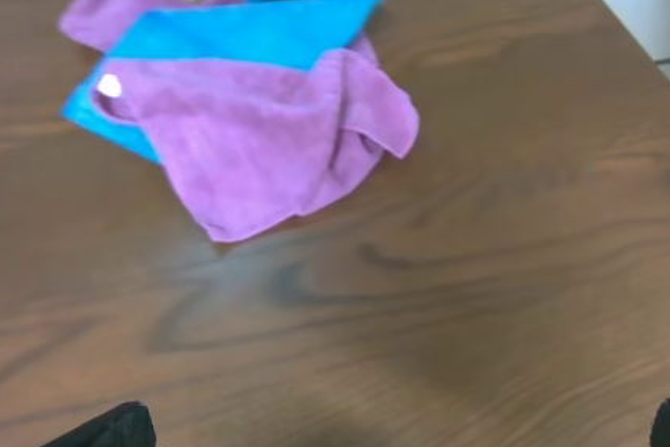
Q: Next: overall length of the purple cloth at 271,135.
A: 217 mm
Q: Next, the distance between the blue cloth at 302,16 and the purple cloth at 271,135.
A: 139 mm
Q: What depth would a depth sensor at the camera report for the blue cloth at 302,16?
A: 484 mm
